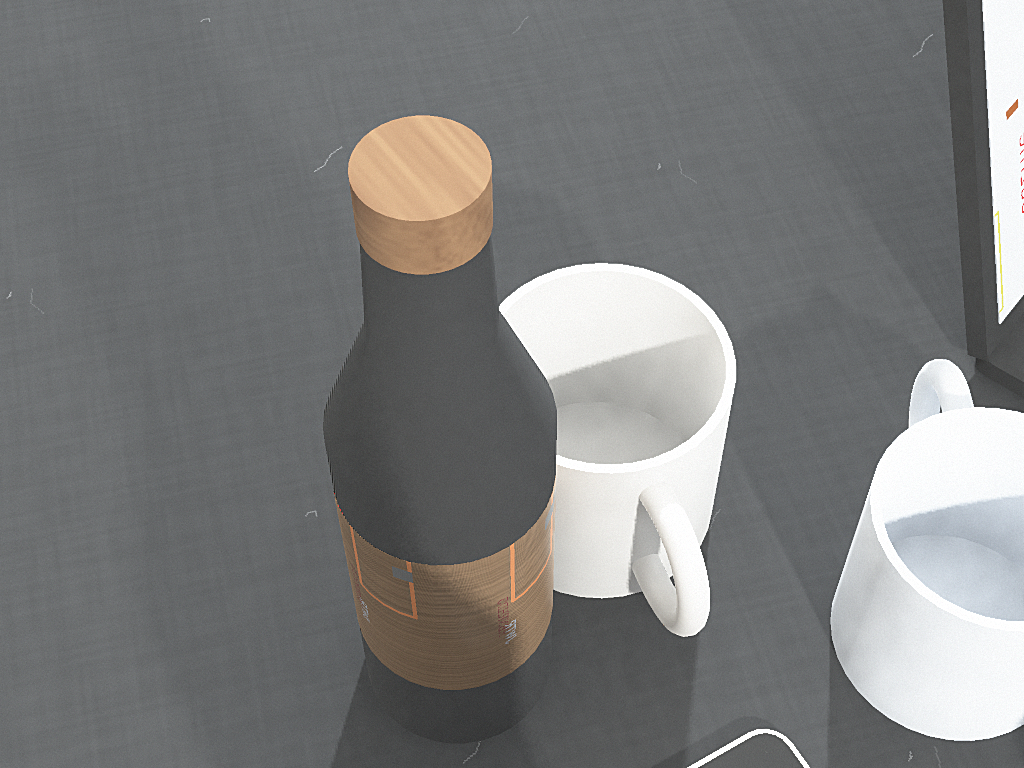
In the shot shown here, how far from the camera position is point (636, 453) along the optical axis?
56.0 centimetres

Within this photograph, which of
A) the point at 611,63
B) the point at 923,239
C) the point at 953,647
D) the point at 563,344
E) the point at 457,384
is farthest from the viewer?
the point at 611,63

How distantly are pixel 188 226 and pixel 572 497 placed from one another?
9.00 inches

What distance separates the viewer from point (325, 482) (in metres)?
0.559

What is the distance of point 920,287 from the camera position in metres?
0.607

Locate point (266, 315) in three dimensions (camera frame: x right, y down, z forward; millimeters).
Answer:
(-93, -26, 602)

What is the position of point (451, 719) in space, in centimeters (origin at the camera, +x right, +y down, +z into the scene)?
(-1.9, 10.3, 48.7)

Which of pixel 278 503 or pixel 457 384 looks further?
pixel 278 503

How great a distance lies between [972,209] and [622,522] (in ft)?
0.527

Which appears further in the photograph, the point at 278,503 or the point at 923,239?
the point at 923,239

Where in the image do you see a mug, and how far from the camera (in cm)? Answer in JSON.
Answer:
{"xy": [631, 406], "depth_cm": 57.1}

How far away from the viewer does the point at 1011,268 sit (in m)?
0.562

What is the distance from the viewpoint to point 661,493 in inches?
18.67

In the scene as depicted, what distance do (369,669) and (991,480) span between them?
0.678 ft

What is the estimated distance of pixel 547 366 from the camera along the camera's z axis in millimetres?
548

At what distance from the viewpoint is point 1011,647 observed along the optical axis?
44.8 centimetres

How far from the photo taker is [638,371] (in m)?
0.553

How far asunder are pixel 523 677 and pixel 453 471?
123 millimetres
